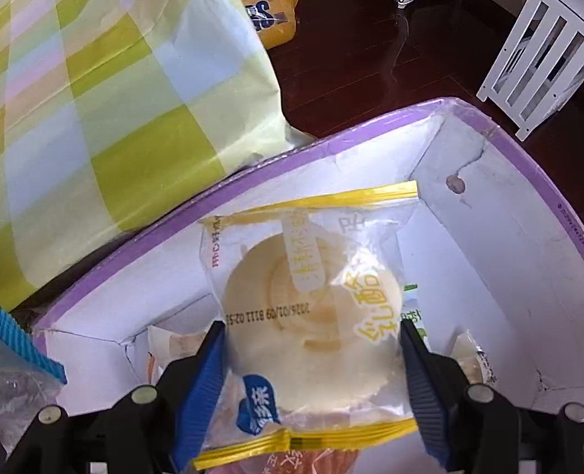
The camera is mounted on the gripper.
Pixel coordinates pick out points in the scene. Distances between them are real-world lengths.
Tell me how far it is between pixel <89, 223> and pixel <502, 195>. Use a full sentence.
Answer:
The direct distance between pixel <89, 223> and pixel <502, 195> works out to 25.3 cm.
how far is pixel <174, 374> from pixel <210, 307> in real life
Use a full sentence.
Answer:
distance from pixel <210, 307> to pixel <174, 374> is roughly 17.5 cm
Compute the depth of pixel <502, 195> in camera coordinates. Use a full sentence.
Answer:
The camera is separated from pixel <502, 195> by 21.0 cm.
